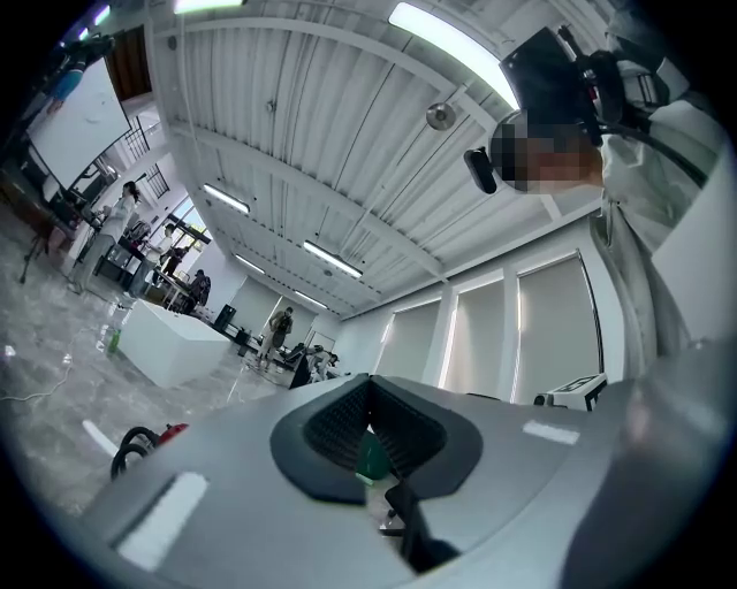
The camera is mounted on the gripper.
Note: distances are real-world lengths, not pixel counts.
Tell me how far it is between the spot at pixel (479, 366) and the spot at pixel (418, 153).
2.35 m or so.
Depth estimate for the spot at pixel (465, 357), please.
I'd say 1.88 m.
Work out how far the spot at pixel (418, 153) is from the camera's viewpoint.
Estimated at 1.40 m.
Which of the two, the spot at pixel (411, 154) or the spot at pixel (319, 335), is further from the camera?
The spot at pixel (319, 335) is farther.
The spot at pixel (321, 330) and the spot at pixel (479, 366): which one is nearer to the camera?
It looks like the spot at pixel (479, 366) is nearer.
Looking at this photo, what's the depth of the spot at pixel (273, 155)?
About 1.87 m.
